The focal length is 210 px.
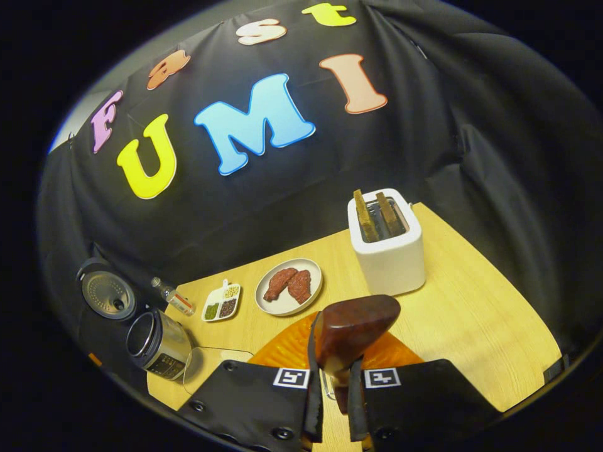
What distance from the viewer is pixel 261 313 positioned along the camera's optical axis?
1.592 feet

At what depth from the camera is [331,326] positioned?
0.219 feet

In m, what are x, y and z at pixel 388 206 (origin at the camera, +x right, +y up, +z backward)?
(0.157, 0.042, -0.340)

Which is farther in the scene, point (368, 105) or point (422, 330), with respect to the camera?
point (368, 105)

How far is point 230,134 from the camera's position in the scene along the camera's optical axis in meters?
0.578

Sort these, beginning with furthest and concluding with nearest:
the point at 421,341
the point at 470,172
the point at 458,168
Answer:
the point at 458,168 > the point at 470,172 > the point at 421,341

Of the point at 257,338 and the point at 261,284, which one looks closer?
the point at 257,338

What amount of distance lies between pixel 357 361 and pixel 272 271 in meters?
0.542

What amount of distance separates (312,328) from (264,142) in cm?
63.7

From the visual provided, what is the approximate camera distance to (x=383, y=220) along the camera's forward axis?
33.8 cm

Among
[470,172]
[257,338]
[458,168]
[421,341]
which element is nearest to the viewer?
[421,341]

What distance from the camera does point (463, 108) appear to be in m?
0.414

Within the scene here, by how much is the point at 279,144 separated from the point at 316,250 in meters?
0.414

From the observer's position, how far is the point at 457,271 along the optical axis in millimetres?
327

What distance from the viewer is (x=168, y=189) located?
638 mm

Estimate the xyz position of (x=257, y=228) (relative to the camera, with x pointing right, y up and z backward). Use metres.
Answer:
(-0.165, -0.009, -0.743)

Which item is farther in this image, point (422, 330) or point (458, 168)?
point (458, 168)

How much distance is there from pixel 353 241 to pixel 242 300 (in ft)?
1.398

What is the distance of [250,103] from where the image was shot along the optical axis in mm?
534

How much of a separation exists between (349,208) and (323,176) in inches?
10.86

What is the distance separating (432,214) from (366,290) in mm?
357

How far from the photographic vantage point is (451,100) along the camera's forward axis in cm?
44.7

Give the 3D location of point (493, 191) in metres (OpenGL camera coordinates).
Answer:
(0.657, 0.146, -0.448)
